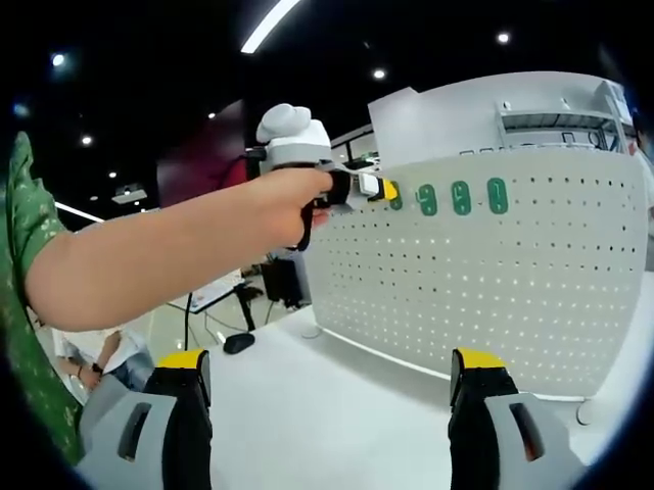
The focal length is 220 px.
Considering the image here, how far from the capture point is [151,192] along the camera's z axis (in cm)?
377.5

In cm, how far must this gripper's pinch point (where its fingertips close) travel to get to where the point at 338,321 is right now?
40.0

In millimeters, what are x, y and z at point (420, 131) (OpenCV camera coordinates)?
(1116, -1514, 2201)

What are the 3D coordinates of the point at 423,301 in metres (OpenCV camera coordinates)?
(0.151, 0.079, 0.323)

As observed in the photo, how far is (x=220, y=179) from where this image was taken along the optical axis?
2.088 ft

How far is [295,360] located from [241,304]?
1.843ft

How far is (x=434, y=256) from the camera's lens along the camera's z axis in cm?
29.2

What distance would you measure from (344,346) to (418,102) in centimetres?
288.6

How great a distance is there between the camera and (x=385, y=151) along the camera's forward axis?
8.511ft

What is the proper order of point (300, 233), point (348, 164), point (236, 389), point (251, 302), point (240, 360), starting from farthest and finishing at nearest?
point (348, 164) > point (251, 302) > point (240, 360) > point (236, 389) > point (300, 233)

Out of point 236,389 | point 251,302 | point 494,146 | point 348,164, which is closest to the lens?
point 236,389

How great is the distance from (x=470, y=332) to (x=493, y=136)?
2586mm

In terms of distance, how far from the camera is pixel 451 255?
0.890 ft

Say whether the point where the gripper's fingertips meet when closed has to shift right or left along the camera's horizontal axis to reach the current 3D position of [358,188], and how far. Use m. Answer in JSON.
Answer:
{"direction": "right", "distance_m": 0.020}

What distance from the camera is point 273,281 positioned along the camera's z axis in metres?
2.691

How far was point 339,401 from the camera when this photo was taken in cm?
31.6

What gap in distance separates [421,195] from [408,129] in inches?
104.20

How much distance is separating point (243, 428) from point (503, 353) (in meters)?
0.439

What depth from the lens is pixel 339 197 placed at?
227 millimetres

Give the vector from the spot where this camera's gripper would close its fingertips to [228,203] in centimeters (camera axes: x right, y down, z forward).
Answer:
(-8.7, -9.2, 1.8)

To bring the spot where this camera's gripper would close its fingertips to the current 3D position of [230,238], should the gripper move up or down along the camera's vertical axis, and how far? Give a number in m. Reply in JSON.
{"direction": "up", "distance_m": 0.066}

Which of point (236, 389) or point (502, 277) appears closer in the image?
point (502, 277)

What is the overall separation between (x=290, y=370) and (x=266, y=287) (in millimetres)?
2564

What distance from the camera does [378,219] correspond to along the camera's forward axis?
354mm

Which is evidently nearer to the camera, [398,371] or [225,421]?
[225,421]

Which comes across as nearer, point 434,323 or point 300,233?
point 300,233

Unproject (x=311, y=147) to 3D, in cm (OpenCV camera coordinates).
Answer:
(-1.9, -10.4, 19.4)
